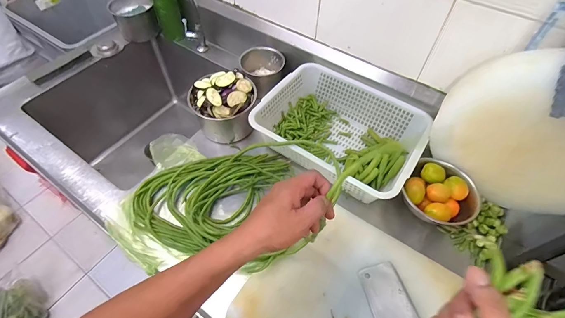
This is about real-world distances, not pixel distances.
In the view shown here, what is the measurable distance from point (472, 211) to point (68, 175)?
972 millimetres

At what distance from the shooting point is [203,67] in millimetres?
1328

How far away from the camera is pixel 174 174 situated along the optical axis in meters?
0.71

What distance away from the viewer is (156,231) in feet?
2.12

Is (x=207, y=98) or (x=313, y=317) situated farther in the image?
(x=207, y=98)

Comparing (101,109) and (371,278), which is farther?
(101,109)

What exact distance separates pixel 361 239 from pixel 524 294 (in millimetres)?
393

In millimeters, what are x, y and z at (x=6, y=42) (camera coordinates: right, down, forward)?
(-1757, -742, 1862)

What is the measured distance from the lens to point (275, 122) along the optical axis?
822mm

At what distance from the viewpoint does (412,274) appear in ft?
1.94

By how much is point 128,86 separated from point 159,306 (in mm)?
1033

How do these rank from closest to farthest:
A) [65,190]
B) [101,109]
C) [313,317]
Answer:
[313,317] → [65,190] → [101,109]

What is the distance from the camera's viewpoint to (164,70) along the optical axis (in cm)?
124.5

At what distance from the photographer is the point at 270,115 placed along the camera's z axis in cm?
79.2

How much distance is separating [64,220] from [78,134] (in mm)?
702

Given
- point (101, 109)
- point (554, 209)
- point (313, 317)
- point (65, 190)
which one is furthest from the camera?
point (101, 109)

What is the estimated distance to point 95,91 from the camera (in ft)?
3.41

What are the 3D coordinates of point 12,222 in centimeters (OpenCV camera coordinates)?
(-138.3, 32.6, 149.5)

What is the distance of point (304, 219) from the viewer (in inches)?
13.93

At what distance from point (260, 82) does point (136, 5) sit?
0.62 m

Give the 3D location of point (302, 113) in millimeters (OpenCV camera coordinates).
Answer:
(56, -130, 834)

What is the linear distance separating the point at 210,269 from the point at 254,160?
0.43m

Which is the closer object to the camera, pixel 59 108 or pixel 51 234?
pixel 59 108
